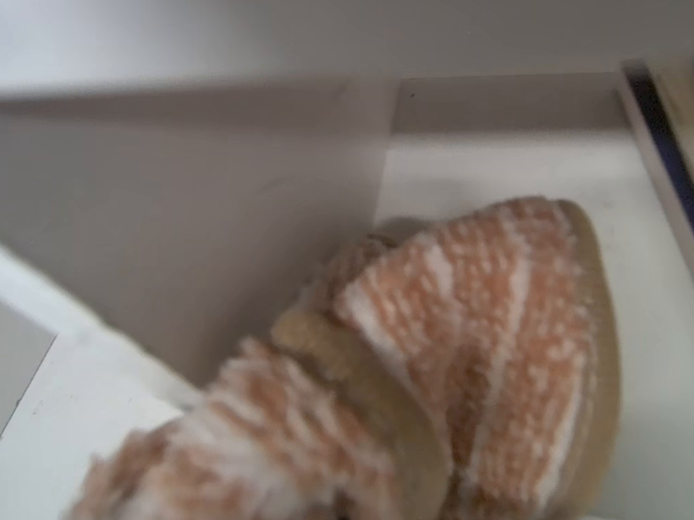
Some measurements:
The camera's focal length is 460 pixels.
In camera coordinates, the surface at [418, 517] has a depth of 7 cm.
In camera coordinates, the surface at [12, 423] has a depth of 29 cm.
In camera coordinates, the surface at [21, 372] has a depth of 30 cm.
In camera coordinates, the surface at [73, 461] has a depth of 27 cm.
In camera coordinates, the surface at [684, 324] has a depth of 12 cm.
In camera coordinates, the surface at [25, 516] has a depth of 26 cm.
